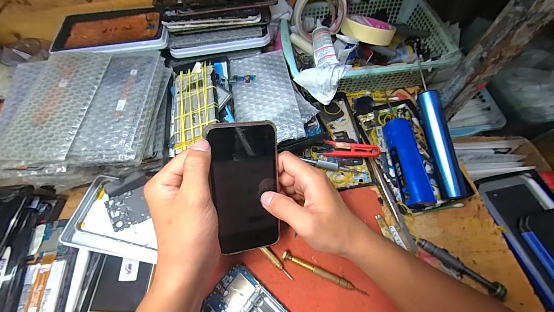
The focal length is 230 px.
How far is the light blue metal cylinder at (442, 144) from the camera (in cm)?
32.7
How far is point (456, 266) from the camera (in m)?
0.279
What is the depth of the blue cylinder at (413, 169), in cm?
34.0
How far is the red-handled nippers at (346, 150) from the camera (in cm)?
36.3
